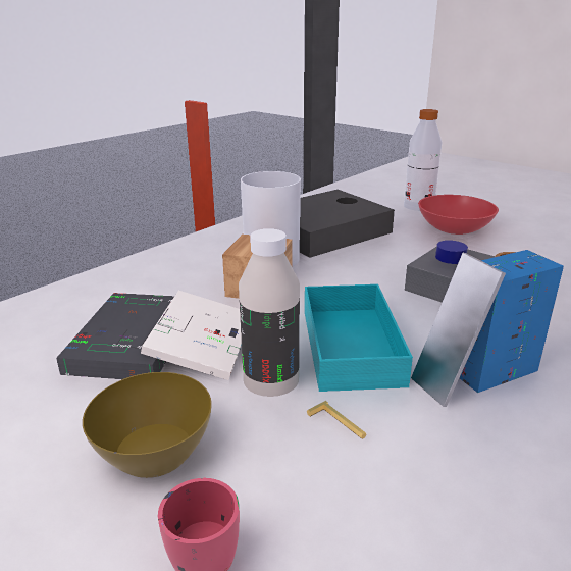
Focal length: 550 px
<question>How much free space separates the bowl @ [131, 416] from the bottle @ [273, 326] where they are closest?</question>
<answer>5.8 cm</answer>
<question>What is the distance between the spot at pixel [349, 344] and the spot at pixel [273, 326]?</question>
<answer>13.5 cm</answer>
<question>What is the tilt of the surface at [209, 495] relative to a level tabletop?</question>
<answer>87°</answer>
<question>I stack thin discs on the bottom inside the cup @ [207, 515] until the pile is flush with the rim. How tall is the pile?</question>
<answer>3.4 cm</answer>
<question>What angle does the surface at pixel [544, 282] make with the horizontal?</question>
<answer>90°</answer>
